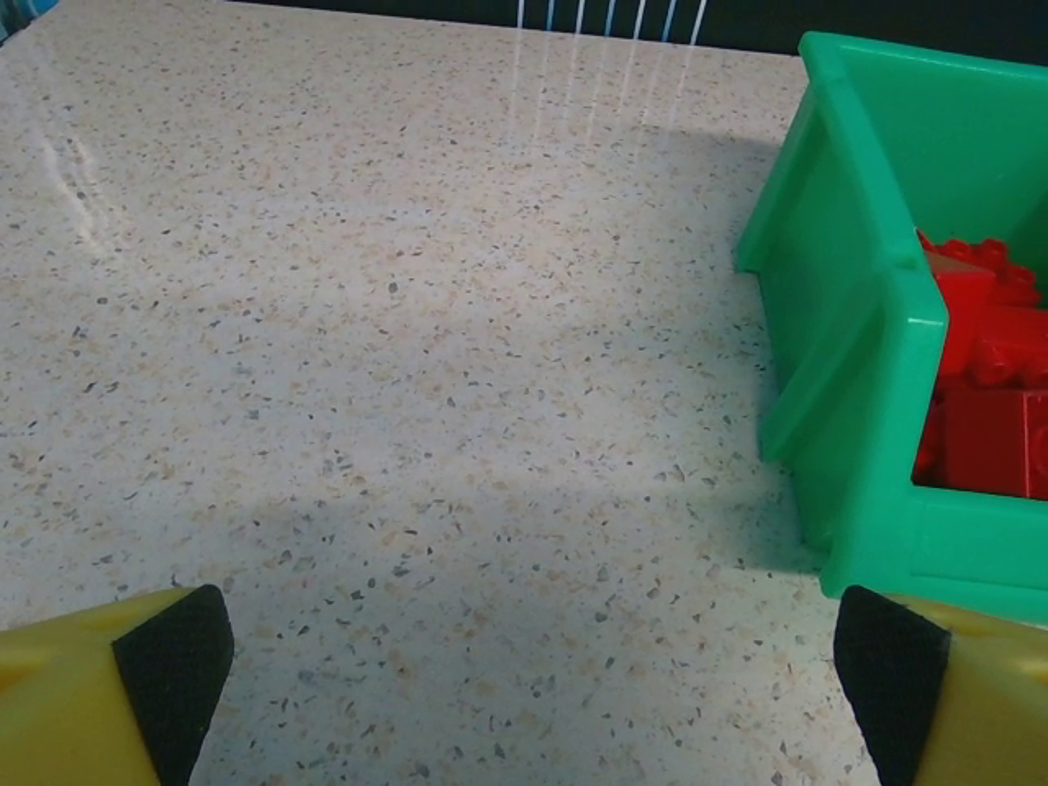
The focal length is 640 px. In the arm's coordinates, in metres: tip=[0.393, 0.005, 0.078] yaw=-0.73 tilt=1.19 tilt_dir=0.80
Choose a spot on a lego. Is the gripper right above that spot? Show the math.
Lego: pixel (994, 429)
Spot straight below the gripper: (501, 739)
Gap right in the picture ≈ 0.121 m
Gap up in the picture ≈ 0.064 m
Picture right, in the arm's axes = (cos(yaw), sin(yaw)) = (cos(-0.73), sin(-0.73)) = (0.745, -0.667)
Picture up, in the arm's axes = (-sin(yaw), cos(yaw)) = (0.667, 0.745)
Move = gap right × picture right + gap up × picture up = 0.121 × (0.745, -0.667) + 0.064 × (0.667, 0.745) = (0.133, -0.033) m
New position = tip + move = (0.393, 0.005) + (0.133, -0.033) = (0.526, -0.028) m
Length of the move = √(0.133² + (-0.033)²) = 0.137 m
Lined up (within 0.02 m)? 0.137 ≥ 0.02, so no
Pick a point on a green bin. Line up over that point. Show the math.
Green bin: pixel (907, 138)
Spot straight below the gripper: (501, 739)
Gap right in the picture ≈ 0.136 m
Gap up in the picture ≈ 0.184 m
Picture right, in the arm's axes = (cos(yaw), sin(yaw)) = (cos(-0.73), sin(-0.73)) = (0.745, -0.667)
Picture up, in the arm's axes = (-sin(yaw), cos(yaw)) = (0.667, 0.745)
Move = gap right × picture right + gap up × picture up = 0.136 × (0.745, -0.667) + 0.184 × (0.667, 0.745) = (0.224, 0.046) m
New position = tip + move = (0.393, 0.005) + (0.224, 0.046) = (0.617, 0.051) m
Length of the move = √(0.224² + 0.046²) = 0.229 m
Lined up before the move (within 0.02 m)? 0.229 ≥ 0.02, so no
